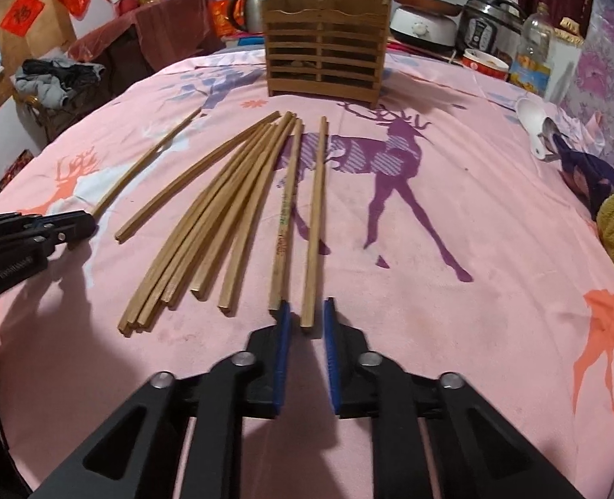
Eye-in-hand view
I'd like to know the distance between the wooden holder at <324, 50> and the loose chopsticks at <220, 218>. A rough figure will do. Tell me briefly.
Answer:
Roughly 24 centimetres in a straight line.
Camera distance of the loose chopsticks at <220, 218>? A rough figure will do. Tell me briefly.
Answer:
17 centimetres.
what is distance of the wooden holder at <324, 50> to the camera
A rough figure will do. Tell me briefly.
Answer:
Around 24 centimetres.
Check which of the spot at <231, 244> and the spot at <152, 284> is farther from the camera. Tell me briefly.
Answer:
The spot at <231, 244>, it's more distant.
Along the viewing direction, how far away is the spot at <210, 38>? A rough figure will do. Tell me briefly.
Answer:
151 centimetres or so.
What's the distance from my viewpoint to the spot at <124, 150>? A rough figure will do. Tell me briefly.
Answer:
Around 23 centimetres.
